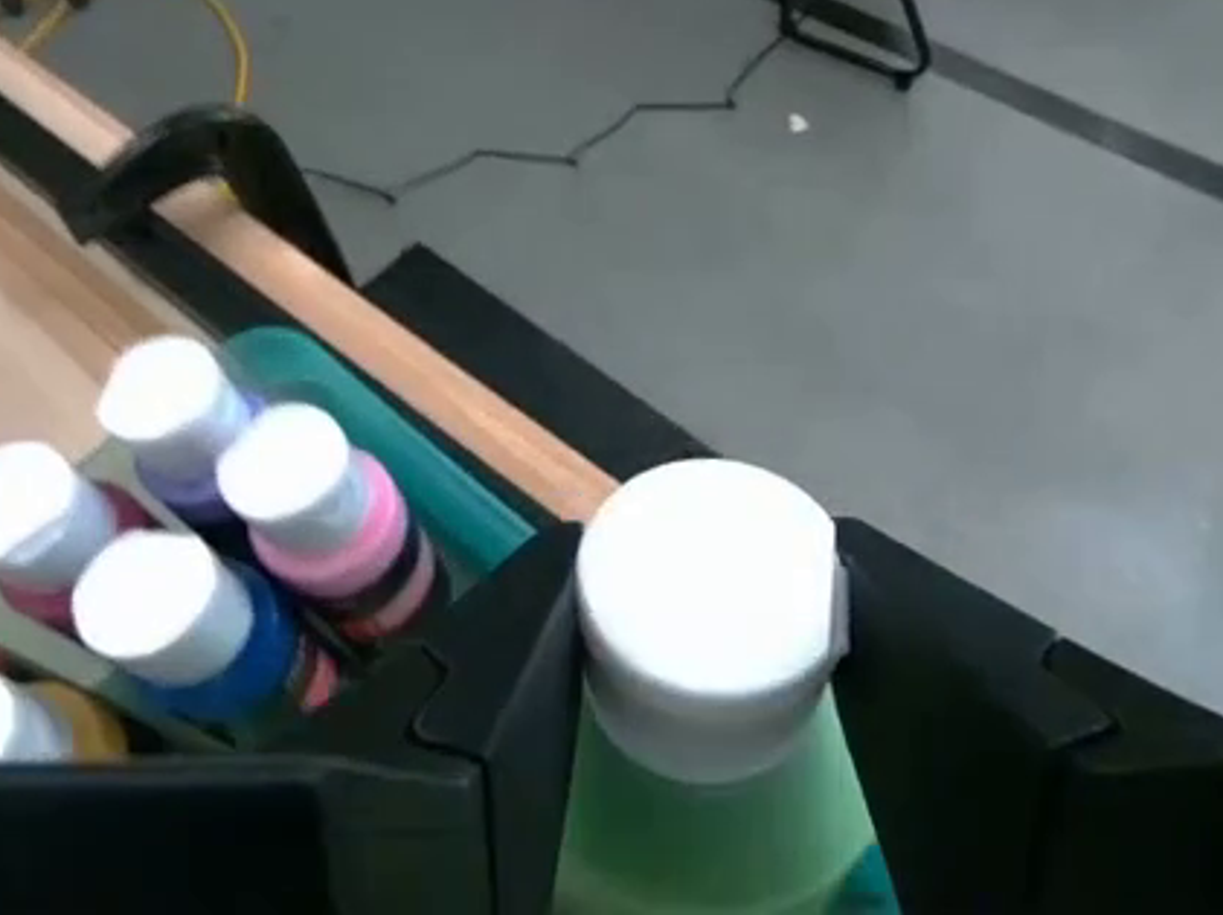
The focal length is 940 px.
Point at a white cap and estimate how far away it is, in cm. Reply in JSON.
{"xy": [707, 567], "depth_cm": 9.1}
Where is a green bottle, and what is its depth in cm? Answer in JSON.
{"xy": [718, 826], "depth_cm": 10.0}
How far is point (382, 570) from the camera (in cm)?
21.7
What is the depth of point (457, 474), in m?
0.259
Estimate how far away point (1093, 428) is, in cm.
123.2
